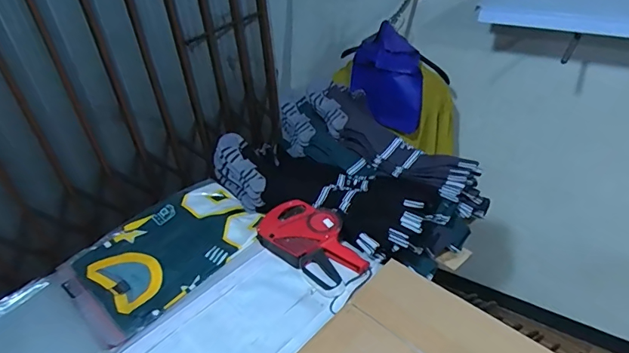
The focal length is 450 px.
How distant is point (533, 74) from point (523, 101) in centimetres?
10.7

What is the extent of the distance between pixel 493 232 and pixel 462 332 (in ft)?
4.236

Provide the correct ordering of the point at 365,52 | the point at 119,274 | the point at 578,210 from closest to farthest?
1. the point at 119,274
2. the point at 365,52
3. the point at 578,210

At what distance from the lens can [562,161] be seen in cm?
169.2

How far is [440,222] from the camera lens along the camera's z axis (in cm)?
100.8

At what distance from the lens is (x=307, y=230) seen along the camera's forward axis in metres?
0.867

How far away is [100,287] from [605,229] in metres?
1.718

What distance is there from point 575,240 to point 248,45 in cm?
171.2

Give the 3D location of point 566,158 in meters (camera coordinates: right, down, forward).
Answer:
(0.936, -0.066, 1.681)

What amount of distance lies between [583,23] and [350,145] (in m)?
0.951

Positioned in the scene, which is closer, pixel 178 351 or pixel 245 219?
pixel 178 351

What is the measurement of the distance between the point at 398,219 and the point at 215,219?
0.407m

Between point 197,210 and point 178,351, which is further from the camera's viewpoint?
point 197,210

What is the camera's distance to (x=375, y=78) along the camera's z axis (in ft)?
4.814

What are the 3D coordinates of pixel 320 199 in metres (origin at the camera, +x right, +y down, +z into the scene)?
(0.013, 0.052, 1.005)

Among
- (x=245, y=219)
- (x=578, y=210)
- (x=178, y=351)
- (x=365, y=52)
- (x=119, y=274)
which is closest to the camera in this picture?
(x=178, y=351)

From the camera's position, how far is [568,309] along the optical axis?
1801mm

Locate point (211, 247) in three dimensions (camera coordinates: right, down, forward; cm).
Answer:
(-21.6, 14.9, 93.1)

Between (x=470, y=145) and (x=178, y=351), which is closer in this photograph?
(x=178, y=351)

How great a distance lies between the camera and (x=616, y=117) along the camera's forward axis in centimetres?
153.1

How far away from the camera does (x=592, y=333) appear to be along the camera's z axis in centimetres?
179.0

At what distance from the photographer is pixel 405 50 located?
4.678 feet

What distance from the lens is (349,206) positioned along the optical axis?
0.951 m
